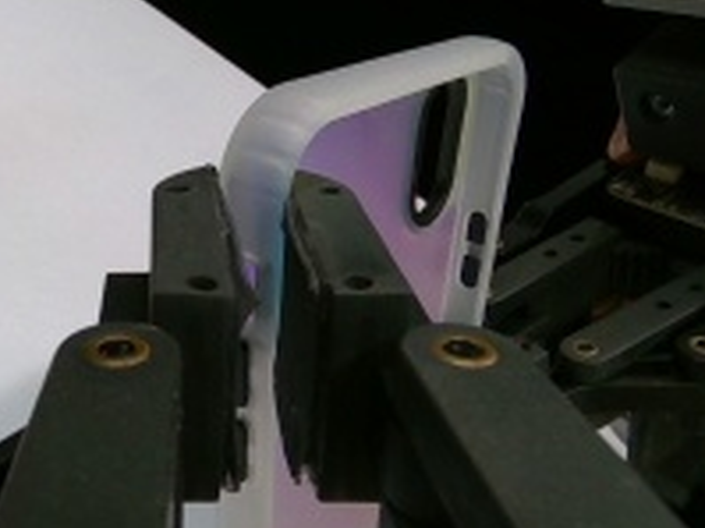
(1) Tell me how far into the scene the case at pixel (370, 168) sits, measured from the camera.
Solution: Approximately 165 mm
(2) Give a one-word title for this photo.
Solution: Grip
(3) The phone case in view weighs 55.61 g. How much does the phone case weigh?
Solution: The phone case weighs 55.61 g.
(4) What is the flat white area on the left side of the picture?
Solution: A plain white surface
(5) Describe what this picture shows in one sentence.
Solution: A black robotic gripper is holding the edge of a translucent phone case with a purple and blue sheen, with a white surface on the left and more dark machinery on the right.
(6) Compare the depth of point (260, 246) and point (451, 437); which is closer to the camera?
Solution: Point (451, 437)
(7) Seen from the camera, which is farther off, point (646, 44) or point (405, 306)?
Solution: Point (646, 44)
